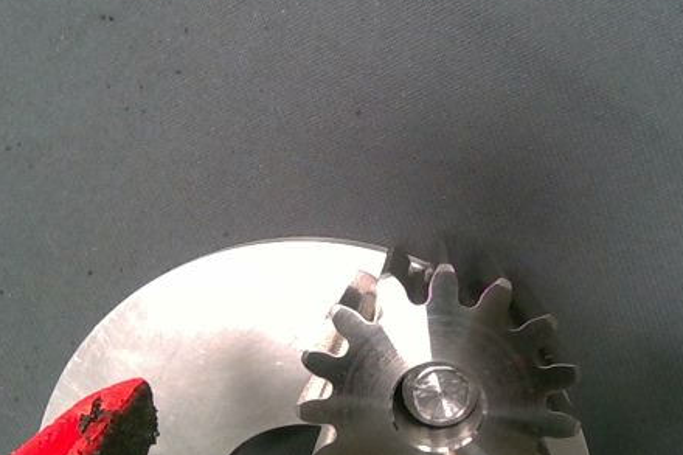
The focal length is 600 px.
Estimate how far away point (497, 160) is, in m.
0.135
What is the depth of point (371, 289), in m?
0.114
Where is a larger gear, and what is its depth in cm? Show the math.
Pixel: (440, 406)
Edges: (303, 397), (565, 397)
Size in the image = 565 - 303 = 262 px
Physical size ≈ 4.7 cm
Depth = focal length · physical size / size in the image = 600 · 4.7 / 262 = 10.8 cm
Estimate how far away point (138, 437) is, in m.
0.088
